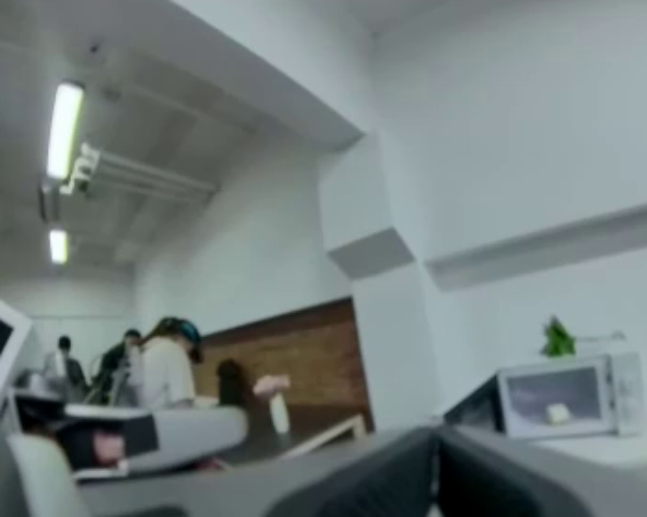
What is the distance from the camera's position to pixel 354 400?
1.613m

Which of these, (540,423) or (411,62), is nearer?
(540,423)

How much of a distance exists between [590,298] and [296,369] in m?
1.906

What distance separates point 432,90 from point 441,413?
5.019 ft

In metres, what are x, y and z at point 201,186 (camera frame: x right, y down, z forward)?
(-1.299, -0.747, 3.079)

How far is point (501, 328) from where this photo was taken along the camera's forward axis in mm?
1037

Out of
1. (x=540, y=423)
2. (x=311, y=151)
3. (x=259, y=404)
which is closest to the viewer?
(x=540, y=423)

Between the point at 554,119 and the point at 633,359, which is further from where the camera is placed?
the point at 554,119

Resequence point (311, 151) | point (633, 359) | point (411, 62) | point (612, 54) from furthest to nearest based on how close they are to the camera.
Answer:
point (311, 151) → point (411, 62) → point (612, 54) → point (633, 359)

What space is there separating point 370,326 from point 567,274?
95.6 centimetres

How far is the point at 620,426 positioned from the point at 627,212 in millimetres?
818

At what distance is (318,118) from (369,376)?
4.127 feet

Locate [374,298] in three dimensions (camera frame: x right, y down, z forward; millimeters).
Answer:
(242, 194, 1353)

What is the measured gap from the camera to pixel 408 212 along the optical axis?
1.273 m

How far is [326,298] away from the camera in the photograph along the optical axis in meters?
1.694

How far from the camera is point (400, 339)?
1211 mm

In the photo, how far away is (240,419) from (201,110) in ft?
9.505

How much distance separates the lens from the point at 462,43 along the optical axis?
1243mm

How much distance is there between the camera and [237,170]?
2844 mm

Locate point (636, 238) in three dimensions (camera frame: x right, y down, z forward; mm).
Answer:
(1205, -127, 653)

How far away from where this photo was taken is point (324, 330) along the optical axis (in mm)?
1860

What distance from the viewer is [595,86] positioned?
72.5cm

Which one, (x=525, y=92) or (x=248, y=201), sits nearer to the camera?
(x=525, y=92)
